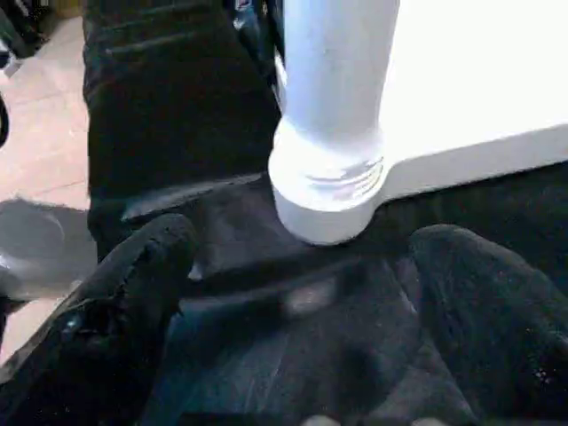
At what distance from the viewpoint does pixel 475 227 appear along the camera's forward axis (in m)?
0.178

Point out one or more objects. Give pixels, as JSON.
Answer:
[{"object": "threaded collar", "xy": [330, 181]}]

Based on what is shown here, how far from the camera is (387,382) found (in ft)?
0.453
